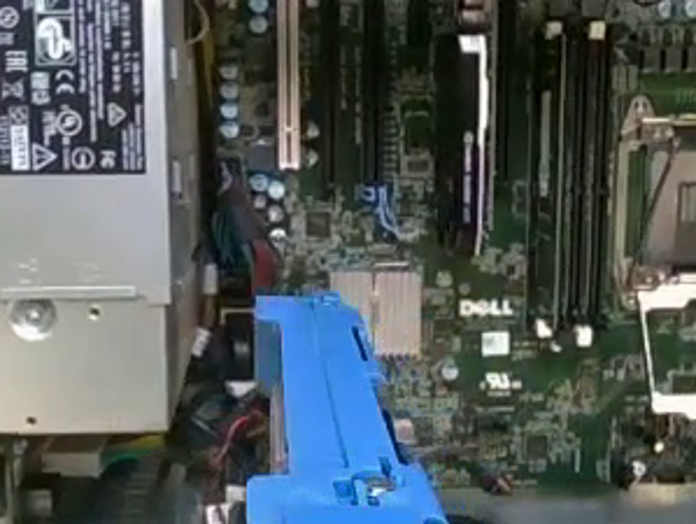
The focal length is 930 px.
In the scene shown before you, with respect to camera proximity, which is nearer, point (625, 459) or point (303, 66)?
point (303, 66)

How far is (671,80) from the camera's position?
1.524 feet

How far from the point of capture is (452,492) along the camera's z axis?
1.615ft

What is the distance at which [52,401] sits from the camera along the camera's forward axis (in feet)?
1.000

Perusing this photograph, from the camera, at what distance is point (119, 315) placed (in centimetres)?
30.3

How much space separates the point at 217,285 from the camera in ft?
1.506

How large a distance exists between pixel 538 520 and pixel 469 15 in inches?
10.75

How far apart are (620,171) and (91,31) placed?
281mm

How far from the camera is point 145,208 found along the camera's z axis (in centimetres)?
29.8

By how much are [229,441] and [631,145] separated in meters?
0.243

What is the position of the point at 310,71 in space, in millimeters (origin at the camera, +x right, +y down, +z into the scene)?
(-18, -92, 444)

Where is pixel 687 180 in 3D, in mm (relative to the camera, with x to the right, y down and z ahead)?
(166, -40, 469)

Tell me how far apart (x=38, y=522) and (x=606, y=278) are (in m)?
0.294

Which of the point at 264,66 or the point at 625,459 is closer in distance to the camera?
the point at 264,66

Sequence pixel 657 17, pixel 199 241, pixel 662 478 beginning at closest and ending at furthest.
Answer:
pixel 199 241 < pixel 657 17 < pixel 662 478

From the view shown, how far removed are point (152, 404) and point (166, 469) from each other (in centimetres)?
11.2

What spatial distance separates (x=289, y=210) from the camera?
1.493ft

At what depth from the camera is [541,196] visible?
17.97 inches

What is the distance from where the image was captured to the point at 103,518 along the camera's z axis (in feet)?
1.196

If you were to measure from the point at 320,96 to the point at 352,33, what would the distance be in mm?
34

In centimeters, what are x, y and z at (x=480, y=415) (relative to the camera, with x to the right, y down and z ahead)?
(6.7, 7.9, 48.0)

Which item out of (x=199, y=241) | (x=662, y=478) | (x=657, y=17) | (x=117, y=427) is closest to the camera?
(x=117, y=427)

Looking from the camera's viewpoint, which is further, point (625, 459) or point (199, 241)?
point (625, 459)
